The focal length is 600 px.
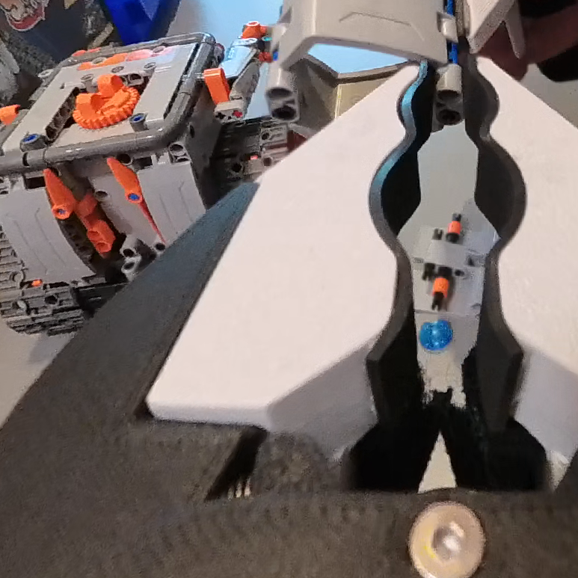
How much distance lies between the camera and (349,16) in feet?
0.415

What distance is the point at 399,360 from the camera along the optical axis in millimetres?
78

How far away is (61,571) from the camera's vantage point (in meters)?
0.066

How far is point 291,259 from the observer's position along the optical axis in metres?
0.085

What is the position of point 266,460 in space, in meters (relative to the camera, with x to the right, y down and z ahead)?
(-0.001, 0.016, 0.067)

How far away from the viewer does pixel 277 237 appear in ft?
0.291

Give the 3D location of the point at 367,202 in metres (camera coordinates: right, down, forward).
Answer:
(0.012, -0.013, 0.090)

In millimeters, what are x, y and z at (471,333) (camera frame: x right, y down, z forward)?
(88, 22, 296)

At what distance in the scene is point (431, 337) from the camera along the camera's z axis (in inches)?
11.71

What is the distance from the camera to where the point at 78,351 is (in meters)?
0.082

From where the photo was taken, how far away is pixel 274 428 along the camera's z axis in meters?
0.071

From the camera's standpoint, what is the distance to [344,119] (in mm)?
107
